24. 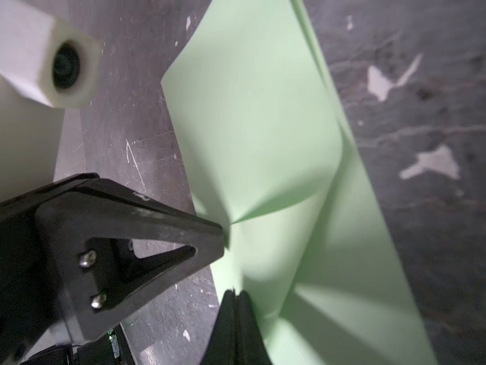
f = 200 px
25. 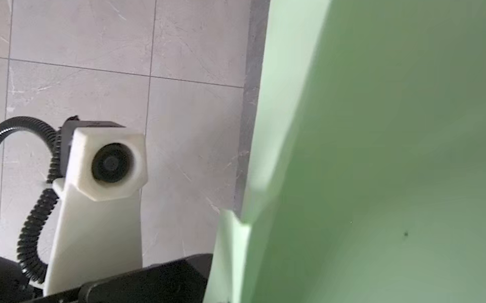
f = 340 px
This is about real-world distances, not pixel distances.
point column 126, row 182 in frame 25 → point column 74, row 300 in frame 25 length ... 6.0 centimeters
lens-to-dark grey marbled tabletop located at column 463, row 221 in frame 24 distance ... 5.0 centimeters
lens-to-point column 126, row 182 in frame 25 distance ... 16.9 centimeters
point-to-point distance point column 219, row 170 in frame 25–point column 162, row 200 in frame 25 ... 13.0 centimeters
